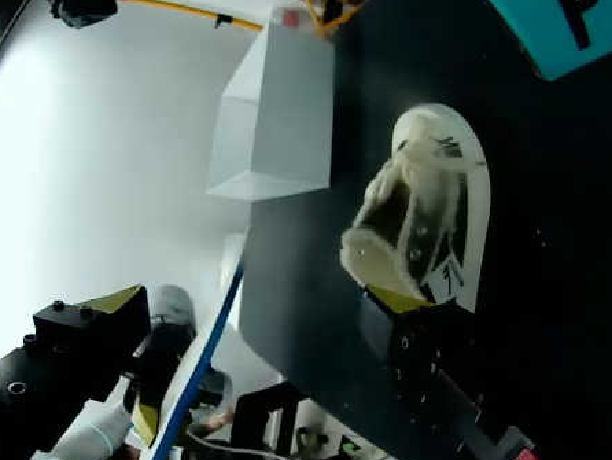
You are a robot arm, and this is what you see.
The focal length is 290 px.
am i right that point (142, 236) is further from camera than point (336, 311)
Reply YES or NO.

YES

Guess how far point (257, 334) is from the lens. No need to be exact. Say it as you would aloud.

Sixty-eight centimetres

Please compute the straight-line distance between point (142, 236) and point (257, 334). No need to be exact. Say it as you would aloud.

One hundred fourteen centimetres

